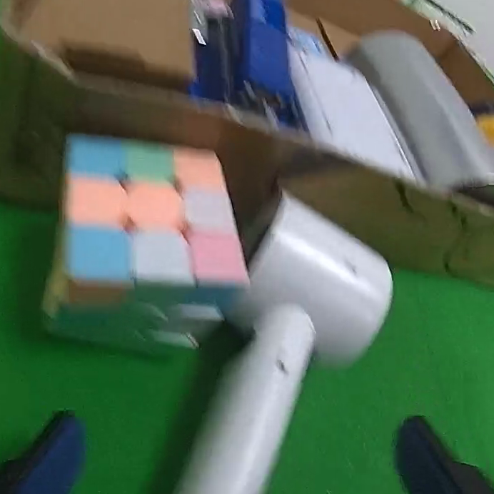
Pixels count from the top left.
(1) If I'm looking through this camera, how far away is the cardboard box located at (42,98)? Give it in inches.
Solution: 5.1
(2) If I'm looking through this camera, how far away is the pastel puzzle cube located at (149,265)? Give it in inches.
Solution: 4.8
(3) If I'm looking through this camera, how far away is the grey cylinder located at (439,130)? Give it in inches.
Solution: 8.4
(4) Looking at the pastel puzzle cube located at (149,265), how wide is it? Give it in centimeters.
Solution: 5.7
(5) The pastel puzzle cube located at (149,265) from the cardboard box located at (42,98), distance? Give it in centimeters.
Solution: 7.2
